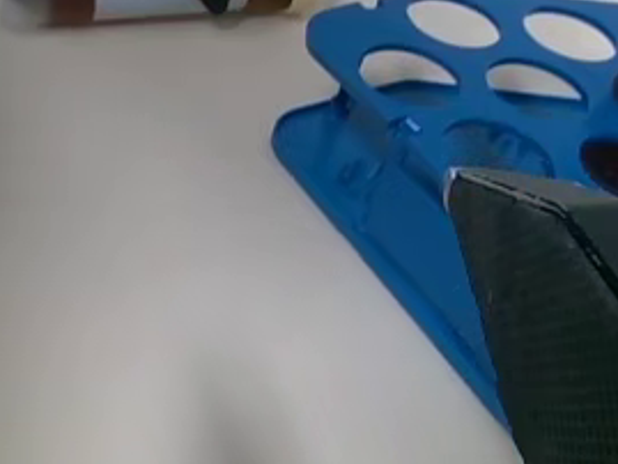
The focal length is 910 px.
[request] depth check: the spot at pixel (476, 276) vs the spot at pixel (341, 226), which is farther
[reply] the spot at pixel (341, 226)
[request] How far do you reckon the spot at pixel (488, 79) is from the spot at pixel (476, 276)?
[reply] 7.1 in
[request] How far is the spot at pixel (423, 393) from where the picture was taken?
[reply] 9.0 in
[request] Is the gap between the camera and the spot at pixel (37, 67) smaller than 7 in?
[reply] no
[request] distance camera the spot at pixel (145, 288)
[reply] 8.9 in
[request] From this vantage point, how far off is the spot at pixel (288, 377)?
[reply] 8.7 in
[request] How far is the spot at pixel (488, 79) from where the picture was taken?
[reply] 10.8 in
